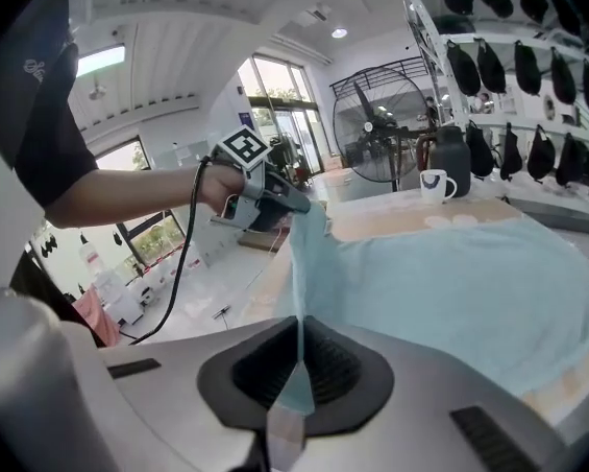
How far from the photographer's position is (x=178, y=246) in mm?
2478

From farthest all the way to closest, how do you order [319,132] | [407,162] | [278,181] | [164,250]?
[319,132] → [164,250] → [407,162] → [278,181]

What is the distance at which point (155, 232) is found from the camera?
230.8 centimetres

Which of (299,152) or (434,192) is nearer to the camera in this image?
(434,192)

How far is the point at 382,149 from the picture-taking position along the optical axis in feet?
3.132

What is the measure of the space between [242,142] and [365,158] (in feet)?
3.772

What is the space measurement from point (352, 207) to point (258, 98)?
451.7cm

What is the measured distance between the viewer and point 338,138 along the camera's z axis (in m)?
1.187

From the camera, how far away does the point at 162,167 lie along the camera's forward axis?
1.776m

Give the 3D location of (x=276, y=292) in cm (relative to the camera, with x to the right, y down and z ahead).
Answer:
(-3.4, 10.7, 28.7)

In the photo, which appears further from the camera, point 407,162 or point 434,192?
point 407,162

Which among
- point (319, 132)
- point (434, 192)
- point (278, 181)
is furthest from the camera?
point (319, 132)

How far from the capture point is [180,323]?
1.437 meters

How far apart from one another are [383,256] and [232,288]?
5.806ft

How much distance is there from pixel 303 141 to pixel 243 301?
4819 millimetres

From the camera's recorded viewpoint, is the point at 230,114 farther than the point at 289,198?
Yes

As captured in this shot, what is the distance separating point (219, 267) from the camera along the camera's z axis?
223.3 centimetres

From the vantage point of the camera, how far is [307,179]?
406.6 cm

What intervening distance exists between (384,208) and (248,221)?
42.2 cm

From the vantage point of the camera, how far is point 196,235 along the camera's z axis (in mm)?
2237

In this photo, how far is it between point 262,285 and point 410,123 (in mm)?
1256

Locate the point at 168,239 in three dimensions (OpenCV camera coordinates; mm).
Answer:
(-2310, 57, 2473)

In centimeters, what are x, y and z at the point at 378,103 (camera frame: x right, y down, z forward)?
(55.2, -89.0, 79.2)
